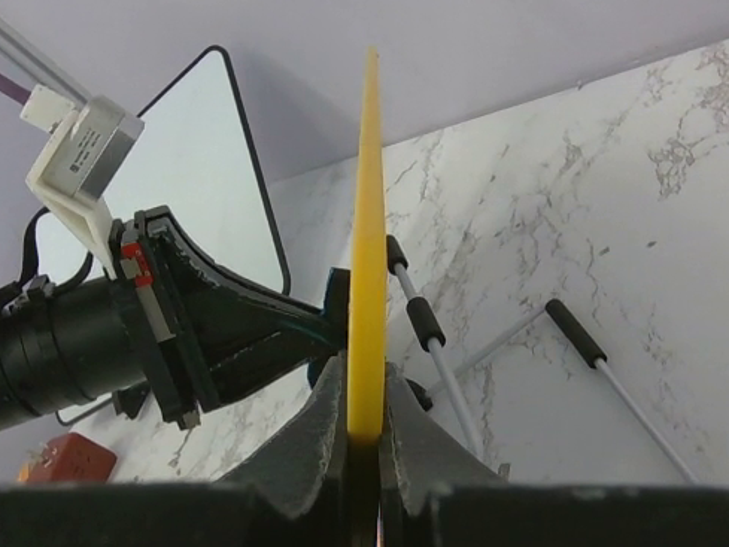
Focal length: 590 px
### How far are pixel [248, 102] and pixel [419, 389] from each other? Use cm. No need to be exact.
Approximately 47 centimeters

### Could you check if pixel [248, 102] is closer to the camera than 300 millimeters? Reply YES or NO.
NO

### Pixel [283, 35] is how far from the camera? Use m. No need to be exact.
Approximately 0.59 meters

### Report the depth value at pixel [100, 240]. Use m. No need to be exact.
Approximately 0.25 meters

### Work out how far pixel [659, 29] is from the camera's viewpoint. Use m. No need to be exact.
Approximately 0.41 meters

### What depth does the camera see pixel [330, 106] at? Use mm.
Approximately 649 millimeters

